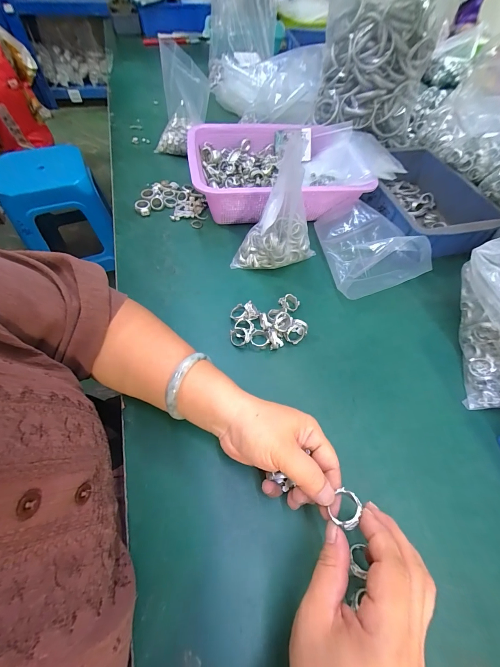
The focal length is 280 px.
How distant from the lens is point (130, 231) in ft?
1.520

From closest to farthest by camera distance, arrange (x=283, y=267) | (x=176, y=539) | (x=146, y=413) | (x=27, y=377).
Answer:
(x=27, y=377) < (x=176, y=539) < (x=146, y=413) < (x=283, y=267)

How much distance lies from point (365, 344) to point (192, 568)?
1.024ft

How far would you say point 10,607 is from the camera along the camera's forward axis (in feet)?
0.473

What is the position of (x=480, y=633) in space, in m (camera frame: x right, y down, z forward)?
(0.187, 0.244, 0.224)

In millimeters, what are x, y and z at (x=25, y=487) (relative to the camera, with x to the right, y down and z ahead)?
(-133, 91, 163)

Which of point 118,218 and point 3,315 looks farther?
point 118,218

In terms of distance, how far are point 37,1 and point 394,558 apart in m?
2.829

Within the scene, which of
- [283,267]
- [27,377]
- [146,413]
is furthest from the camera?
[283,267]

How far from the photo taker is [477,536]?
26.1 centimetres

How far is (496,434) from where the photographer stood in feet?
1.045

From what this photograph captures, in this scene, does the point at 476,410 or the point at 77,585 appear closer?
the point at 77,585

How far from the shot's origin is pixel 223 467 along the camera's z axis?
0.921 ft

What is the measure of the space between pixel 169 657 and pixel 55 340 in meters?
0.267

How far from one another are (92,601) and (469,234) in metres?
0.592

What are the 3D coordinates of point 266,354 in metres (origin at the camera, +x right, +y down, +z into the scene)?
(0.021, 0.026, 0.356)

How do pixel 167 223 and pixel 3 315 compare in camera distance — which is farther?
pixel 167 223

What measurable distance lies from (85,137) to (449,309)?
2.499m

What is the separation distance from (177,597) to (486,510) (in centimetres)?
30.1

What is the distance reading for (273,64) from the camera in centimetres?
72.4

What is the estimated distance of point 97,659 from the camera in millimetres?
158

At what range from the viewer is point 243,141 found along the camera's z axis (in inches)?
20.28

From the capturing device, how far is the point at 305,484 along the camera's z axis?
0.211 meters
